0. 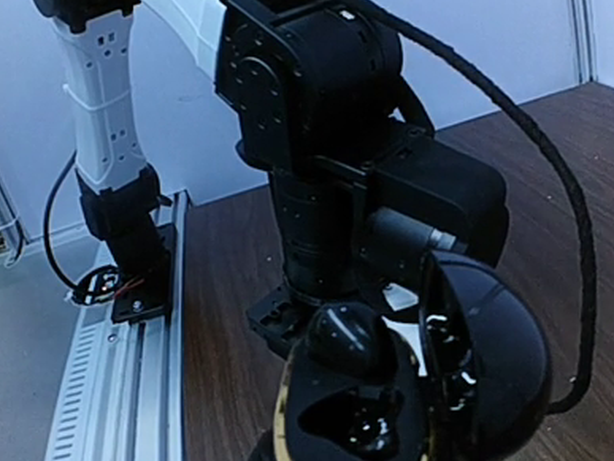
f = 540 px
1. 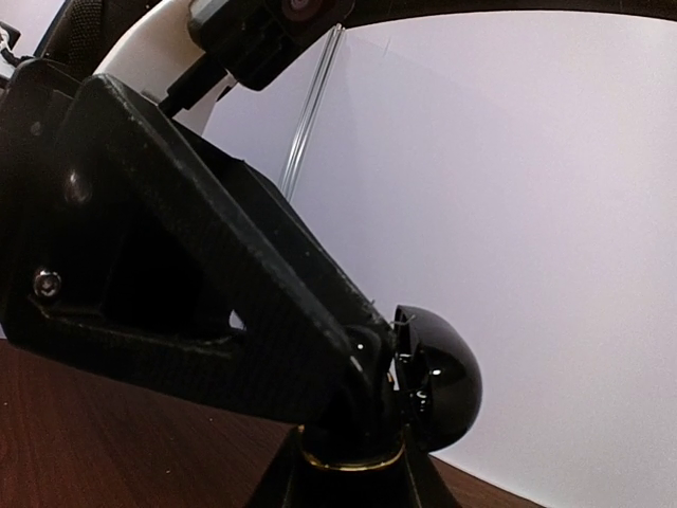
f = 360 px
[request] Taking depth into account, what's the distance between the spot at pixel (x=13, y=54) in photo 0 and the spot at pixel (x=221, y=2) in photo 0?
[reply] The distance of the spot at pixel (x=13, y=54) in photo 0 from the spot at pixel (x=221, y=2) in photo 0 is about 59.8 centimetres.
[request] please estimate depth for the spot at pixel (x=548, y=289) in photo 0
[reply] The spot at pixel (x=548, y=289) in photo 0 is at a depth of 43.1 centimetres.
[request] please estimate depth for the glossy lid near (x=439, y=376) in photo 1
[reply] Looking through the camera, the glossy lid near (x=439, y=376) in photo 1 is about 7.4 centimetres away.
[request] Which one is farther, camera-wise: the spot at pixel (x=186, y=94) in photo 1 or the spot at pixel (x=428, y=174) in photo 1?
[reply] Given the spot at pixel (x=186, y=94) in photo 1 and the spot at pixel (x=428, y=174) in photo 1, the farther one from the lens is the spot at pixel (x=428, y=174) in photo 1.
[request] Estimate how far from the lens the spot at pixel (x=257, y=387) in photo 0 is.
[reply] The spot at pixel (x=257, y=387) in photo 0 is at a depth of 42.9 centimetres.
